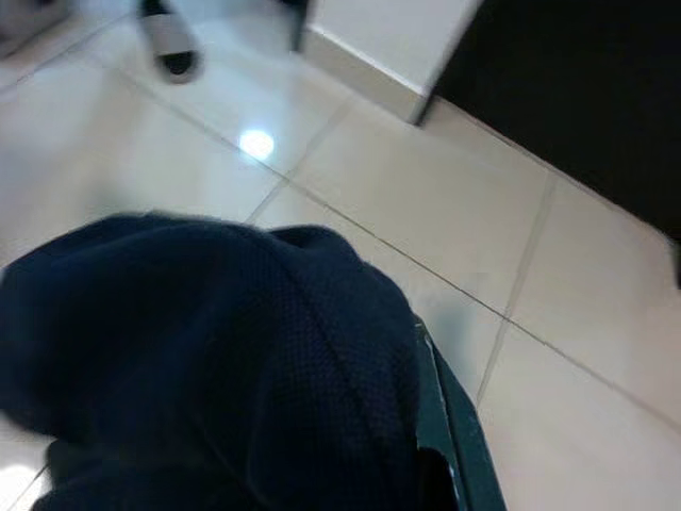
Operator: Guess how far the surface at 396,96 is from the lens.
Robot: 43.5 in
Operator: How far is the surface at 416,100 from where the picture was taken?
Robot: 42.7 in
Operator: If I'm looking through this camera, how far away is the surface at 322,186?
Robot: 39.4 in
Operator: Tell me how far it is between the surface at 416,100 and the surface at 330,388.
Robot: 44.0 in
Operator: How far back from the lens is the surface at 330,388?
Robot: 2.4 in
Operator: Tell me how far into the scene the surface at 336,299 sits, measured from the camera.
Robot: 2.7 in
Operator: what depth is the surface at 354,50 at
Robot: 42.0 in
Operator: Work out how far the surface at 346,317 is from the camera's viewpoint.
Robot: 2.6 in
